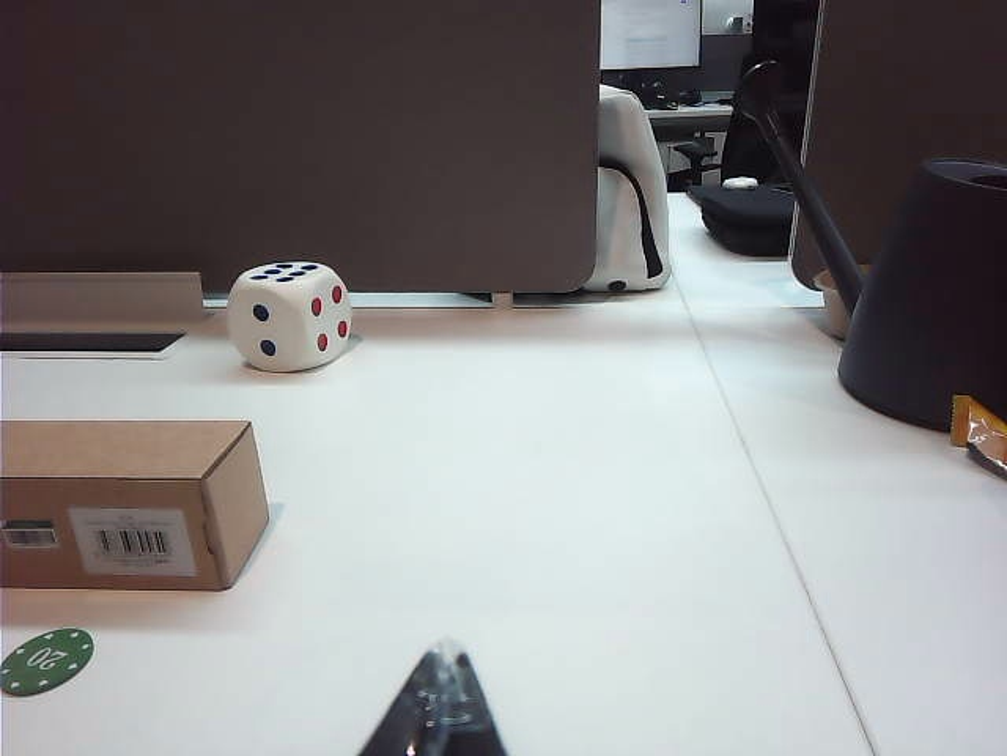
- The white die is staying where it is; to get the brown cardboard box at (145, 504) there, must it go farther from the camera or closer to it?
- Farther.
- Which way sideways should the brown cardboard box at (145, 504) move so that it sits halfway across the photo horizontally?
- Right.
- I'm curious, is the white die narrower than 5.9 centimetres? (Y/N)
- N.
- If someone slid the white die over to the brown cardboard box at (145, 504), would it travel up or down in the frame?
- Down.
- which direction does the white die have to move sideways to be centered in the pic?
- Right.
